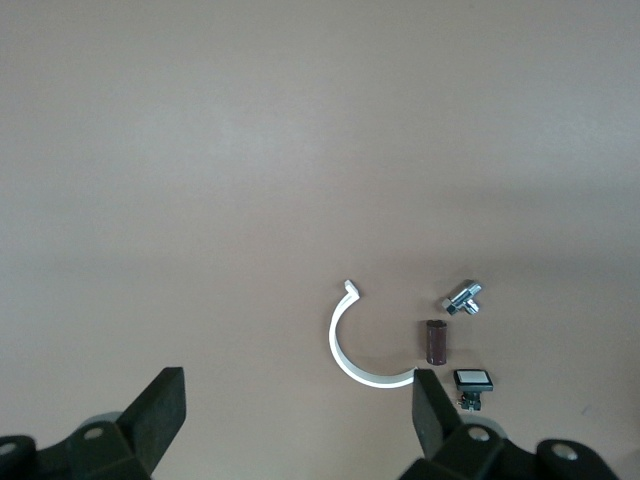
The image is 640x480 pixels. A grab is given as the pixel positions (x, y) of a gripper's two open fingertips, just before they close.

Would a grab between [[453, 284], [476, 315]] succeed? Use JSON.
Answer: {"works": true}

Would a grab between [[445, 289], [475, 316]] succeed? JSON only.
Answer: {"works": true}

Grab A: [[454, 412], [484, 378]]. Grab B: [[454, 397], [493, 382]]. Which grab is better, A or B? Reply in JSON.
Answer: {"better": "B", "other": "finger_hits_object"}

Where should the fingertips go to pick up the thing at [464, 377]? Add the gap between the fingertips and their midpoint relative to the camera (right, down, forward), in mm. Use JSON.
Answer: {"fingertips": [[439, 380], [500, 386]], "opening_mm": 90, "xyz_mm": [224, 214, 590]}

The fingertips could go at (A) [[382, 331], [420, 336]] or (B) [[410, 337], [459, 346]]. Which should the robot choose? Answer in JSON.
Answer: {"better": "B", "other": "misses"}

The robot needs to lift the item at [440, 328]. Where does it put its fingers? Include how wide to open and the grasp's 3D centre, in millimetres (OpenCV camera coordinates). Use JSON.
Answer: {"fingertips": [[419, 339], [450, 340]], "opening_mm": 47, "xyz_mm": [169, 144, 584]}

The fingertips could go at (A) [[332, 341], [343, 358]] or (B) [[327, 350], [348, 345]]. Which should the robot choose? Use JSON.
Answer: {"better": "B", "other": "too_narrow"}

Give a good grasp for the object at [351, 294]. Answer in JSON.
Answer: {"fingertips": [[329, 354], [347, 345]]}

